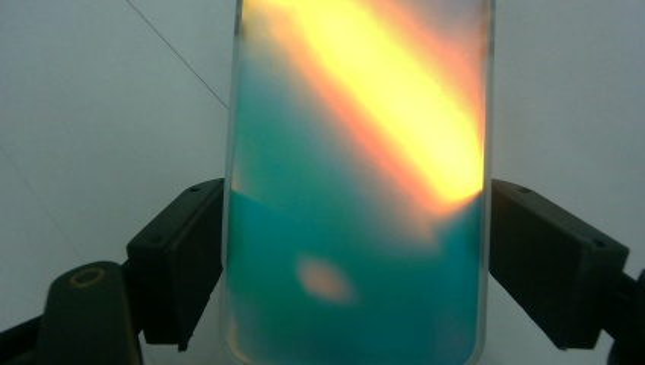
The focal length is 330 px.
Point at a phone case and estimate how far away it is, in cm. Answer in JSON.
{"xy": [356, 225], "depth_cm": 8.2}
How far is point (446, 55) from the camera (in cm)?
8.4
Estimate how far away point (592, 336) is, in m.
0.066
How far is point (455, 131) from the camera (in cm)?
8.3
